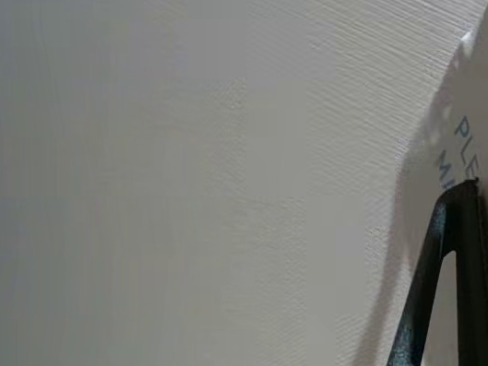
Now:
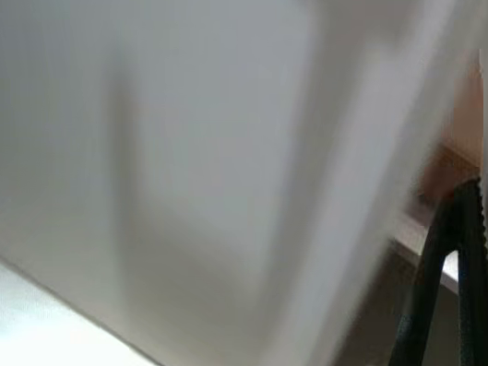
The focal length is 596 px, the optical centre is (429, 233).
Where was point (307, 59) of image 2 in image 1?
out of view
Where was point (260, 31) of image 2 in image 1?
out of view
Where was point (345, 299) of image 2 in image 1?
out of view
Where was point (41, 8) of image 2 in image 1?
out of view
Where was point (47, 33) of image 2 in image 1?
out of view
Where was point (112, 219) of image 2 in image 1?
out of view
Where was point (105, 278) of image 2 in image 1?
out of view
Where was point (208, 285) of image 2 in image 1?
out of view
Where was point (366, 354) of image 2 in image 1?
out of view
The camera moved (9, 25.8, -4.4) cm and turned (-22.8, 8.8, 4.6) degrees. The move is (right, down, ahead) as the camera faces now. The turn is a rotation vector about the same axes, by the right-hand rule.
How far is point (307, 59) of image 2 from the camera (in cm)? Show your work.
In image 1: out of view, so can't triangulate
Estimated depth ≈ 35.1 cm
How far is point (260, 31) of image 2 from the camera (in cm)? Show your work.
In image 1: out of view, so can't triangulate
Estimated depth ≈ 35.3 cm
